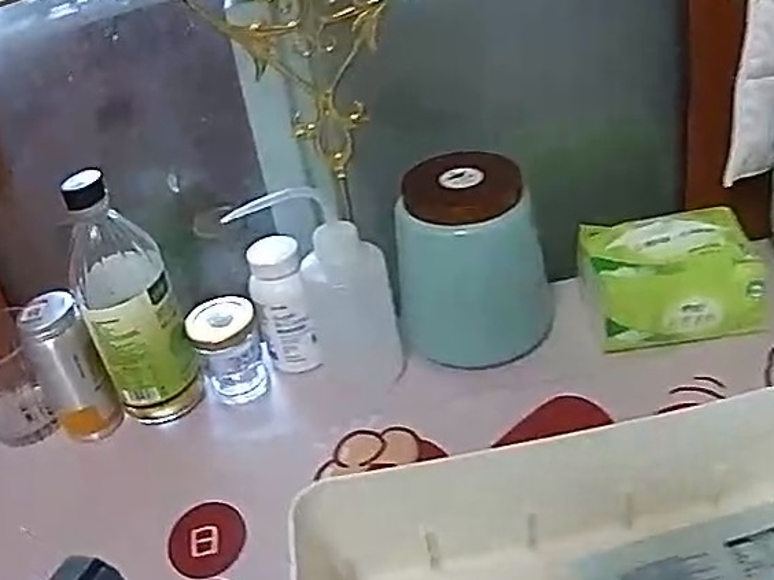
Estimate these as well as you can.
between the green tissue box at (x=667, y=280) and the white snack tray at (x=408, y=558) which is further from camera The green tissue box
Give the true size of the green tissue box at (x=667, y=280) along its longest axis. Answer in inches. No need to be exact. Write numbers in words. Five inches
Measure the teal canister at (x=468, y=243) for me, longest side. Answer in inches. No need to be exact. Write numbers in words. Six inches
